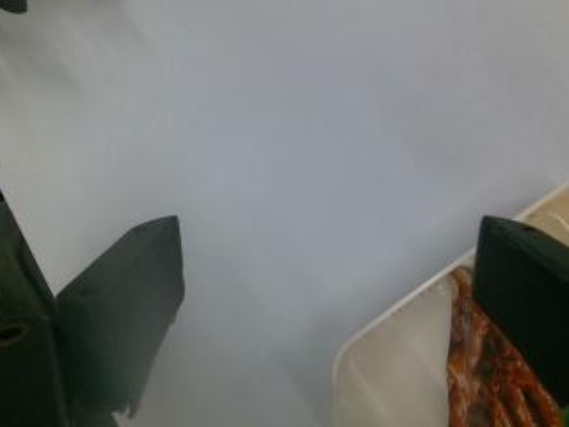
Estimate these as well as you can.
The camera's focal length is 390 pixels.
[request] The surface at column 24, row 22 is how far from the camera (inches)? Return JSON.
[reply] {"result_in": 13.8}
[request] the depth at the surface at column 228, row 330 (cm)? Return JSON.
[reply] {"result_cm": 29.1}
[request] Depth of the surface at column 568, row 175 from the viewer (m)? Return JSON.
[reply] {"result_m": 0.282}
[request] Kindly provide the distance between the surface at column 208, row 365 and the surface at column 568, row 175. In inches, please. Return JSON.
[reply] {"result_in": 12.0}
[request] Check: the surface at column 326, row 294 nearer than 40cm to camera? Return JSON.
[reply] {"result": true}
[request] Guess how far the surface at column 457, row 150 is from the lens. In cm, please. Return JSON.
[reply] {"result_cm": 29.2}
